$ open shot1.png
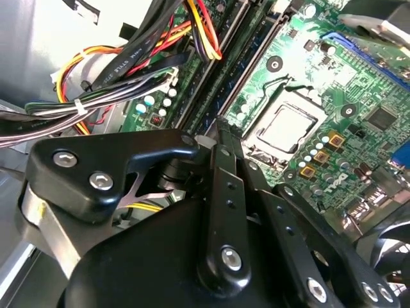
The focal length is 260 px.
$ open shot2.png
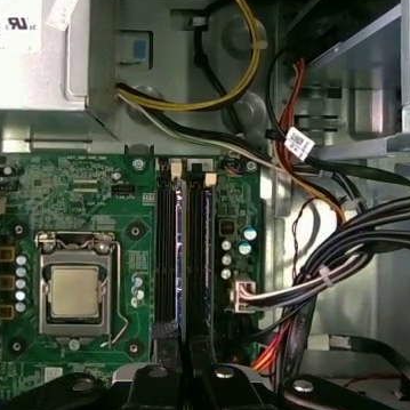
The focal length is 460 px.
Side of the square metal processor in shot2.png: left.
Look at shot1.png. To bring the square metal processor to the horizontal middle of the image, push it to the left.
